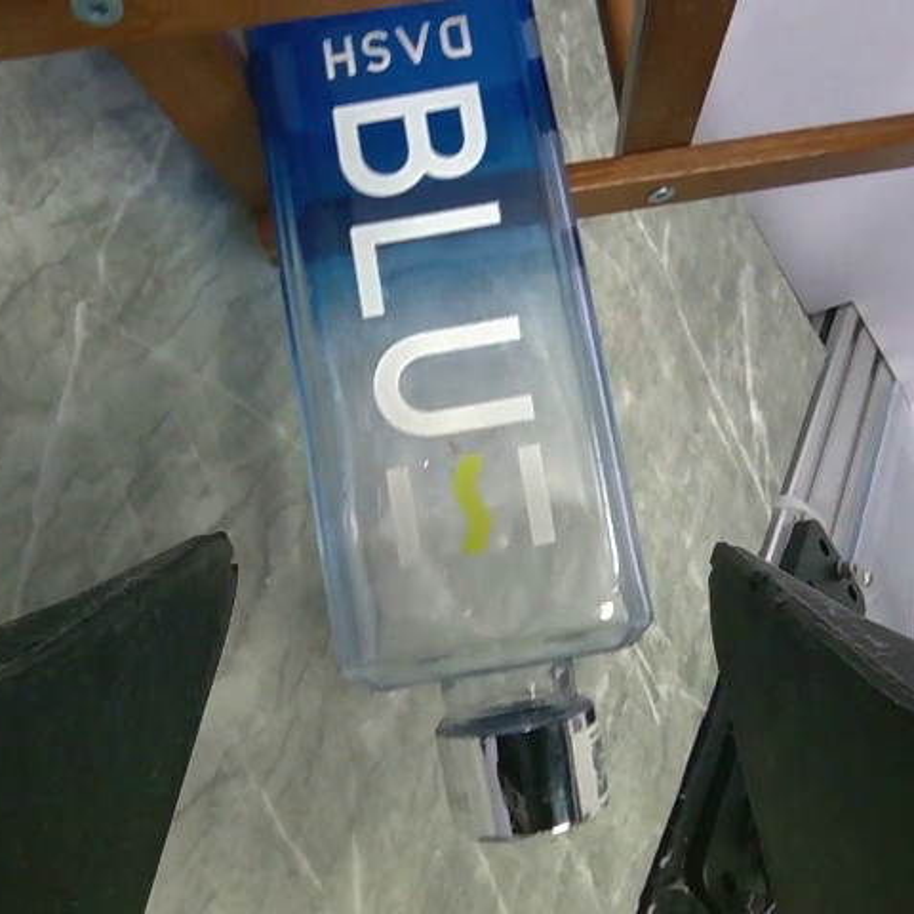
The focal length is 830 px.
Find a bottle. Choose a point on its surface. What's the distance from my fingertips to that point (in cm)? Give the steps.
Where the fingertips would meet: pixel (468, 558), depth ≈ 14.9 cm
Bottle: pixel (473, 513), depth ≈ 15.2 cm
Ahead = object depth - fingertip depth = 15.2 - 14.9 = 0.3 cm
Right of the fingertips ≈ 0.1 cm
Down from the fingertips ≈ -0.8 cm
Straight-line distance = sqrt(ahead^2 + right^2 + down^2) = sqrt(0.3^2 + 0.1^2 + (-0.8)^2) = 0.9 cm
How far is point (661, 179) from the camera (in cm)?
22.9
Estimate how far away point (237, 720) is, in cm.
20.6
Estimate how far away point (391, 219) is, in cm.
15.8
